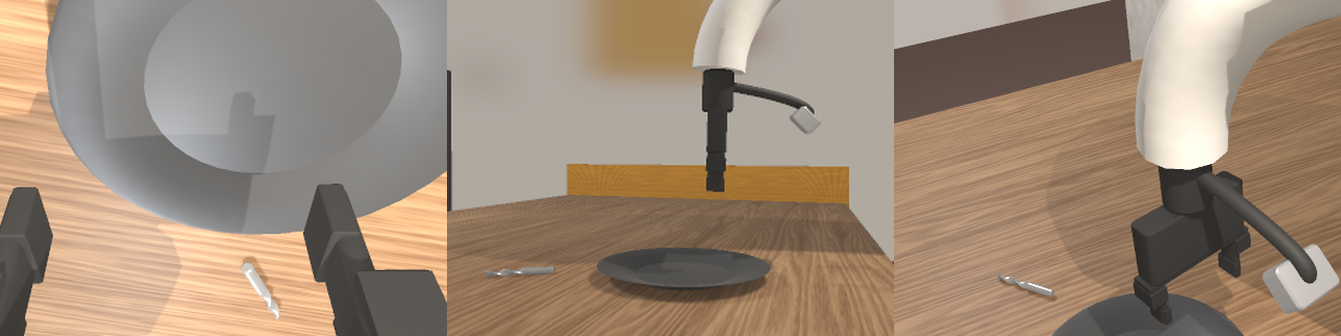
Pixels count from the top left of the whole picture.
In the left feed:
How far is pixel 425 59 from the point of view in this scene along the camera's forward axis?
0.246 meters

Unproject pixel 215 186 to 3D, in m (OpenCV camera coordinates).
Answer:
(-0.006, 0.012, 0.313)

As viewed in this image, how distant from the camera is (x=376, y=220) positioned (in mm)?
358

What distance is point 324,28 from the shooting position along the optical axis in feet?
0.764

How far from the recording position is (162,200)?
31.3cm

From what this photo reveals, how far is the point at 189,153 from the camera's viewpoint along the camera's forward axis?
0.295 m

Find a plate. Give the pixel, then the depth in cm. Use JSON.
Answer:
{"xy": [289, 39], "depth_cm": 23.6}

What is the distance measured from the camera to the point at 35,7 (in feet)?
0.719

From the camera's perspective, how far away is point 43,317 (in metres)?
0.475

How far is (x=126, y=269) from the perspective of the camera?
0.406 metres
